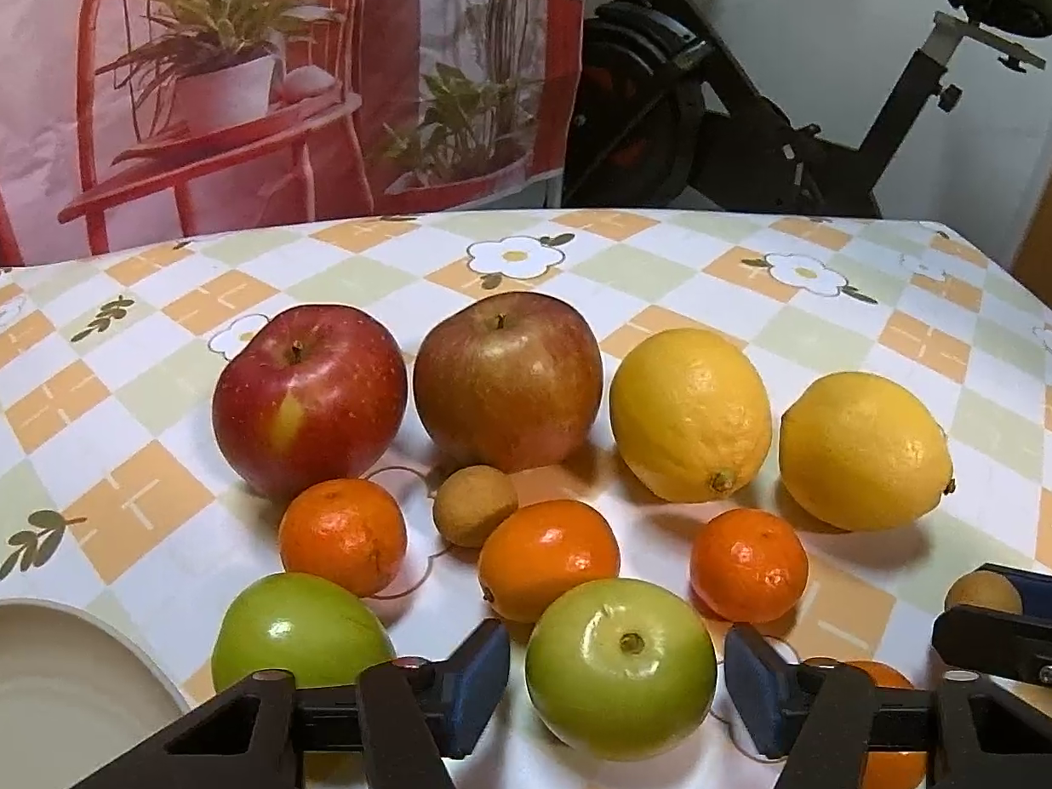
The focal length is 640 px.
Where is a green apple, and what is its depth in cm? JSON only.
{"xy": [619, 667], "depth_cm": 13.2}
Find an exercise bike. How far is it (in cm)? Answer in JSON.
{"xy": [648, 137], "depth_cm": 116.8}
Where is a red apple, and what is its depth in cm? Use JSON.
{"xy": [307, 406], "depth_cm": 17.2}
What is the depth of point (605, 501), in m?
0.227
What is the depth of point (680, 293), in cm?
33.7
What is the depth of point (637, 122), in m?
1.141
